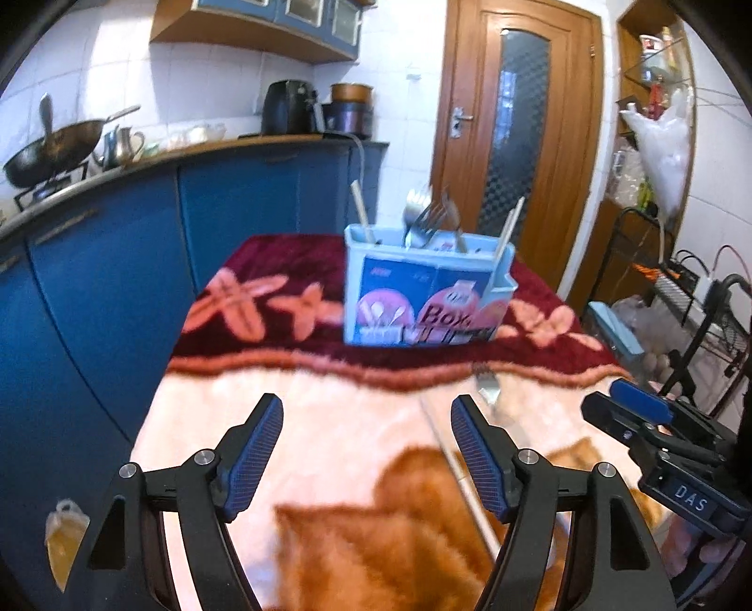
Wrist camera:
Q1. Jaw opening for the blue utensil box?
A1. 11.8 cm

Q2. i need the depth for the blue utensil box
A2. 26.6 cm

